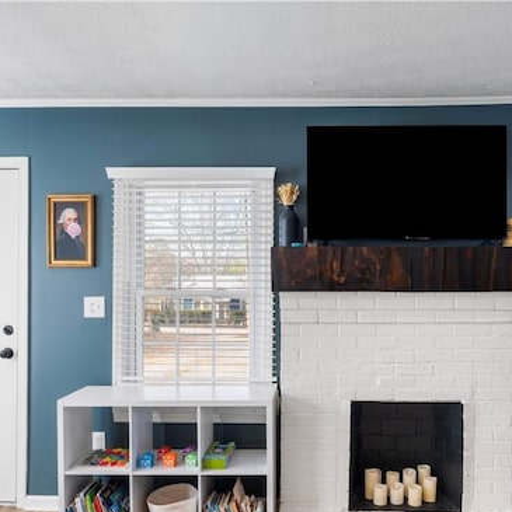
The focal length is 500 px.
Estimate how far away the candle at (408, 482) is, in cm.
275.0
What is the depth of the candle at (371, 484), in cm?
275.6
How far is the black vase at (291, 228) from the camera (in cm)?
271.5
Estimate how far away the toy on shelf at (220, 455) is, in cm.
259.4
